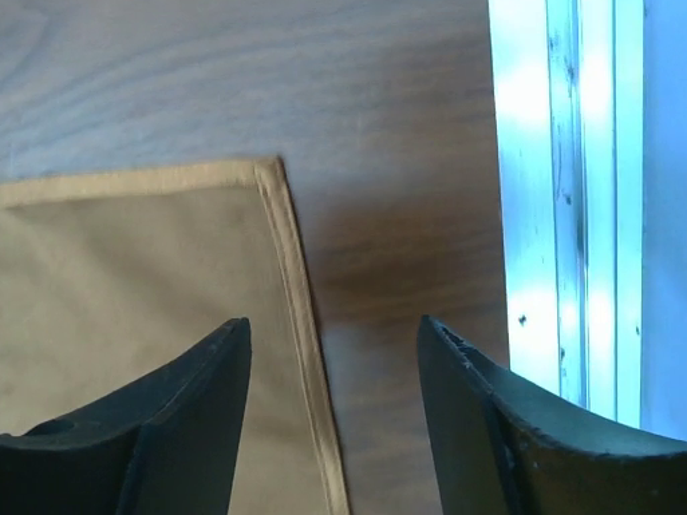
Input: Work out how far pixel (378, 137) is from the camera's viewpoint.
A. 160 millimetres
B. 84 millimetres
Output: A.
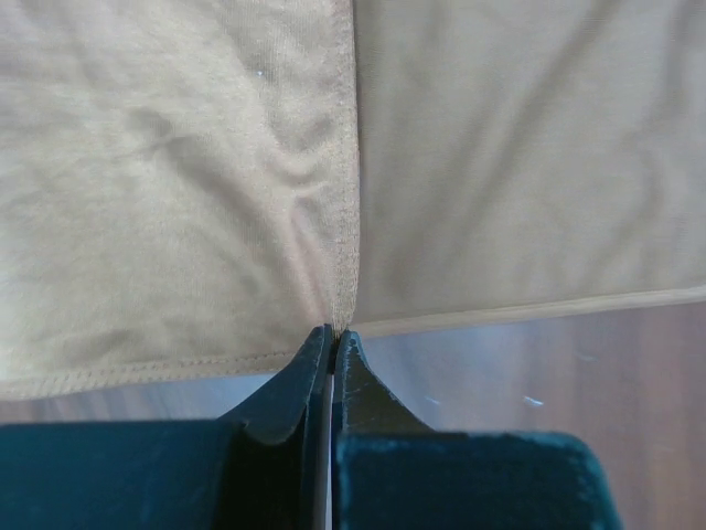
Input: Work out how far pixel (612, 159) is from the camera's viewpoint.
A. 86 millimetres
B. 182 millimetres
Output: B.
